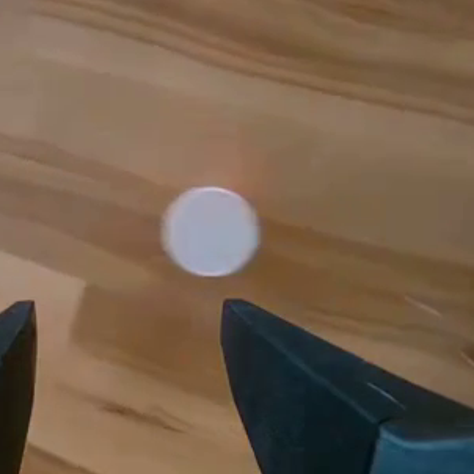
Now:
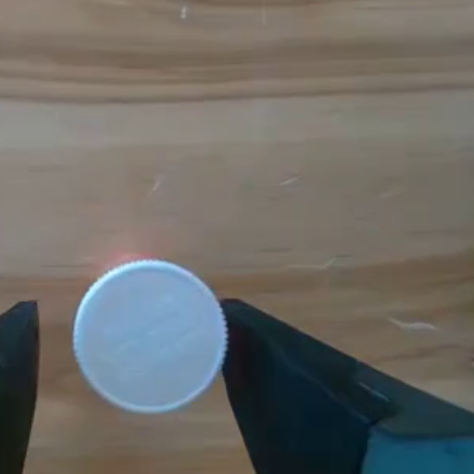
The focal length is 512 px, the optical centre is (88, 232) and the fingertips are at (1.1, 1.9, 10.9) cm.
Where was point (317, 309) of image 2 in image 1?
[346, 270]
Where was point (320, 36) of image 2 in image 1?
[438, 65]
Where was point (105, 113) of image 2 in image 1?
[245, 82]
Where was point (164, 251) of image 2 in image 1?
[246, 191]
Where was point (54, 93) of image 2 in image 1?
[213, 57]
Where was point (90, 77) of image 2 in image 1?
[243, 52]
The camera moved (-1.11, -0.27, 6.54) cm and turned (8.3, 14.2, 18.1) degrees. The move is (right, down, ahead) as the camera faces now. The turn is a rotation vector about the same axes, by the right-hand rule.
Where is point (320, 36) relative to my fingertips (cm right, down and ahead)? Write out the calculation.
Match in image 1: (438, 65)
Lens distortion: small
Without the rotation = (438, 65) rotated by (-8.3, -14.2, -18.1) degrees = (222, 90)
Disparity in x = 222 − 320 = -98 px
Pixels from centre = 222 − 88 = 134 px
Depth = (focal length × move right − pixels from centre × move ahead) / disparity = (512 × (-1.11) − 134 × 6.54) / (-98) = (-568.32 − 876.36) / (-98) = -1444.68 / (-98) = 14.7 cm
Right of the camera = (x − centre x) × depth / focal length = (320 − 88) × 14.7 / 512 = 6.7 cm
Down from the camera = (y − centre y) × depth / focal length = (36 − 232) × 14.7 / 512 = -5.6 cm
Offset = (right, down, depth) − fingertips = (6.7, -5.6, 14.7) − (1.1, 1.9, 10.9) = (5.6, -7.5, 3.8) cm
Between the fingers? no
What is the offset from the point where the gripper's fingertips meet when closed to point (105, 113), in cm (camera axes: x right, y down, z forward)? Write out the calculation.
Match in image 1: (245, 82)
Lens distortion: small
Without the rotation = (245, 82) rotated by (-8.3, -14.2, -18.1) degrees = (73, 143)
Disparity in x = 73 − 105 = -32 px
Pixels from centre = 73 − 88 = -15 px
Depth = (focal length × move right − pixels from centre × move ahead) / disparity = (512 × (-1.11) − (-15) × 6.54) / (-32) = (-568.32 − (-98.1)) / (-32) = -470.22 / (-32) = 14.7 cm
Right of the camera = (x − centre x) × depth / focal length = (105 − 88) × 14.7 / 512 = 0.5 cm
Down from the camera = (y − centre y) × depth / focal length = (113 − 232) × 14.7 / 512 = -3.4 cm
Offset = (right, down, depth) − fingertips = (0.5, -3.4, 14.7) − (1.1, 1.9, 10.9) = (-0.6, -5.3, 3.8) cm
Between the fingers? no
